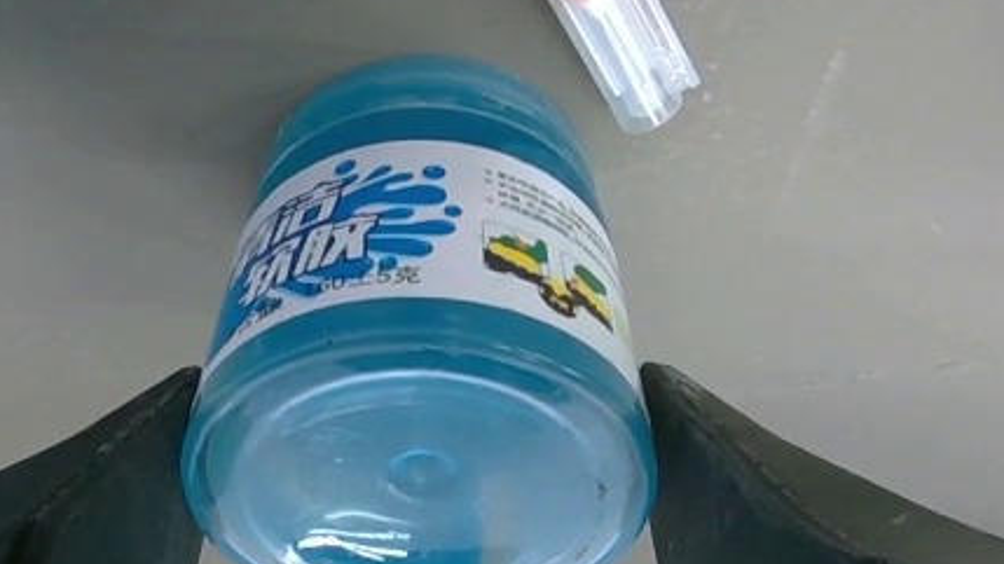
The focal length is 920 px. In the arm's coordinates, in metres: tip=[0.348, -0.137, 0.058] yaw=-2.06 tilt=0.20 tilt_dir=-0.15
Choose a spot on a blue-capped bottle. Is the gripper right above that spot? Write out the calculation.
Blue-capped bottle: at (420, 436)
Spot straight below the gripper: (425, 390)
Error right in the picture ≈ 0.003 m
Error up in the picture ≈ 0.021 m, after correcting for the viewing angle (in raw pixels, the point is below the landing spot)
Picture right, in the arm's axes = (cos(yaw), sin(yaw)) = (cos(-2.06), sin(-2.06)) = (-0.470, -0.883)
Picture up, in the arm's axes = (-sin(yaw), cos(yaw)) = (0.883, -0.470)
Move = error right × picture right + error up × picture up = 0.003 × (-0.470, -0.883) + 0.021 × (0.883, -0.470) = (0.017, -0.013) m
Target = tip + move = (0.348, -0.137) + (0.017, -0.013) = (0.365, -0.150) m
Length of the move = √(0.017² + (-0.013)²) = 0.021 m
Lined up (within 0.02 m)? 0.021 ≥ 0.02, so no
